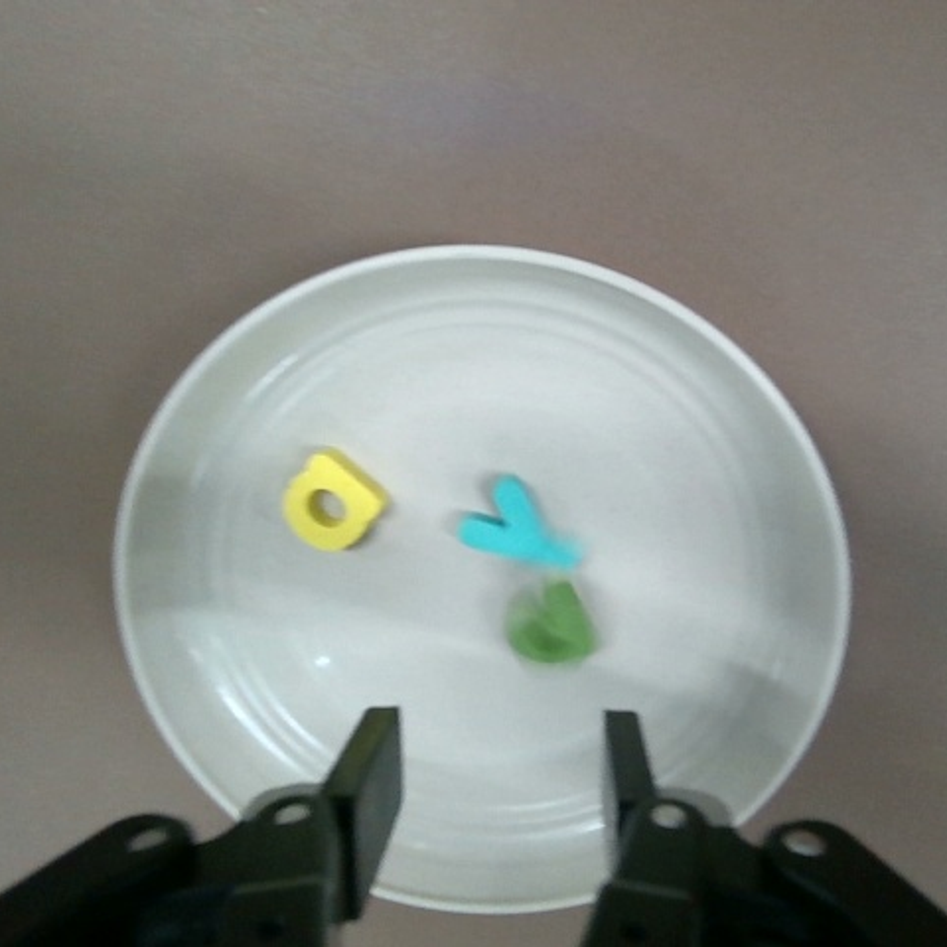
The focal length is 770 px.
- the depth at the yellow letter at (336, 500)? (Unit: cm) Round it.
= 22
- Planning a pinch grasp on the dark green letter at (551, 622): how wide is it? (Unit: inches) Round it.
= 1
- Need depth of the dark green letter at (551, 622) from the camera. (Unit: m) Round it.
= 0.23
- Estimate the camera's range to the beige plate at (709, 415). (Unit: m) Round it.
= 0.20
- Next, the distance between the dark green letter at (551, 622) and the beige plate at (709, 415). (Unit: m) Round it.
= 0.08
